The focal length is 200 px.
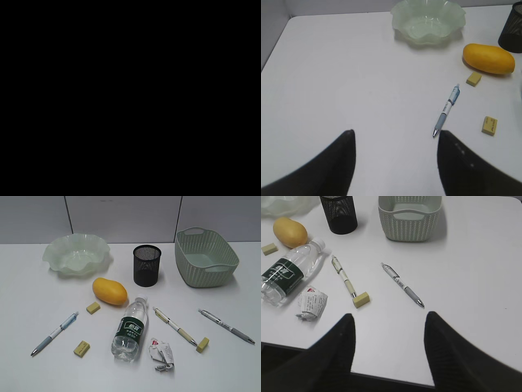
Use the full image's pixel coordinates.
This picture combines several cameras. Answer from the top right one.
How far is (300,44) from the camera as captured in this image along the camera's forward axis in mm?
584

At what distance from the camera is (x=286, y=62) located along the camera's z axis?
534 mm

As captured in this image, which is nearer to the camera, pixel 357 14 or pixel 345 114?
pixel 345 114

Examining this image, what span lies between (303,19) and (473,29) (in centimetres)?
54.5

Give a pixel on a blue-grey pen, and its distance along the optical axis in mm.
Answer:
(446, 110), 411 mm

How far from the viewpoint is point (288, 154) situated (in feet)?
1.210

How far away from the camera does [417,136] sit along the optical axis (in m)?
0.385

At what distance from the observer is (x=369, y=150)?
0.369 metres

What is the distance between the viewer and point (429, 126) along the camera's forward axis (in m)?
0.397

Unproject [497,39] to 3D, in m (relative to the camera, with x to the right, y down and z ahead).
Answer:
(0.299, -0.145, 0.573)

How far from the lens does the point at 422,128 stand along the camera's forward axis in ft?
1.299

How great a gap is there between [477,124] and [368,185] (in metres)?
0.235

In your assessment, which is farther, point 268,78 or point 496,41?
point 496,41

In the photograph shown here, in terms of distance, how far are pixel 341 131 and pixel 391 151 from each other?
10.8cm

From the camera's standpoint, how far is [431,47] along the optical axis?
55.8 centimetres

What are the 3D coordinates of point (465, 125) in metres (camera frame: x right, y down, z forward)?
(0.145, 0.068, 0.397)

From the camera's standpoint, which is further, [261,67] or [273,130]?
[261,67]

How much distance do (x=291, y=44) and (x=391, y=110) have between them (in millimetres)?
372
